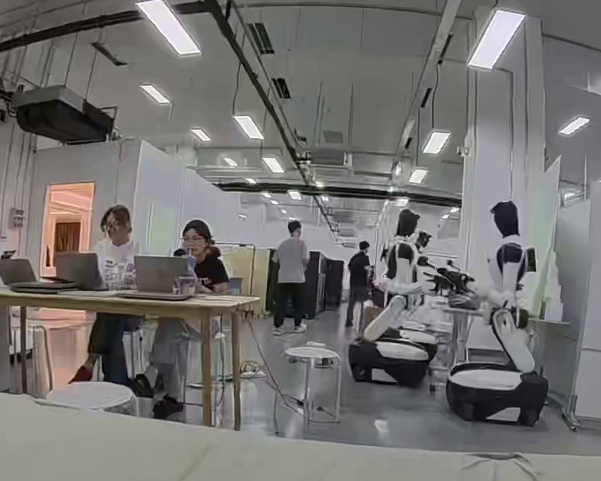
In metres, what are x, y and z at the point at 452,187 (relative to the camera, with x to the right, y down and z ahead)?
(2.739, -1.038, 7.779)

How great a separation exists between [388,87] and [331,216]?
2.586 metres

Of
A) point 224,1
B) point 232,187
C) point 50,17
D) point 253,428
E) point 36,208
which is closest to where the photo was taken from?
point 253,428

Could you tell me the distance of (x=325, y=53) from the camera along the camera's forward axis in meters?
7.128

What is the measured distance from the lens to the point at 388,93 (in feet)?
25.431

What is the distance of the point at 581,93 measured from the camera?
6.213 m

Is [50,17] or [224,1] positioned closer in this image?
[224,1]

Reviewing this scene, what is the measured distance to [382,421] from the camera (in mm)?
2618

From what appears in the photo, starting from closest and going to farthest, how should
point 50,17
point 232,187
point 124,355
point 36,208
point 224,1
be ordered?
point 124,355
point 224,1
point 50,17
point 36,208
point 232,187

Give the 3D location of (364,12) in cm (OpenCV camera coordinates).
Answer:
(90.7, -357.9, 634.8)

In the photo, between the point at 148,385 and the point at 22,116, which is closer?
the point at 148,385

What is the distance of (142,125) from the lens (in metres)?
8.054

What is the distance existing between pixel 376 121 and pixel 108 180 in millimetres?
4928

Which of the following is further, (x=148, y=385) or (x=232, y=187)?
(x=232, y=187)

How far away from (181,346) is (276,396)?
0.964 m

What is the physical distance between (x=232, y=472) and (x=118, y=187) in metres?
6.944

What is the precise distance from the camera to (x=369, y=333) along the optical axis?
3.816m

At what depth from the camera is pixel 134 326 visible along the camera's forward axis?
2783 millimetres

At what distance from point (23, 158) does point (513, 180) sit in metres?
8.008

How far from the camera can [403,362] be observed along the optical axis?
359.9cm

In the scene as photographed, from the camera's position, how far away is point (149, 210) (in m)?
7.191

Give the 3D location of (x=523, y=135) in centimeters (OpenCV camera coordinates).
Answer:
(307.6, -160.8, 567.6)

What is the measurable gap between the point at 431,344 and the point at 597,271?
6.150 feet
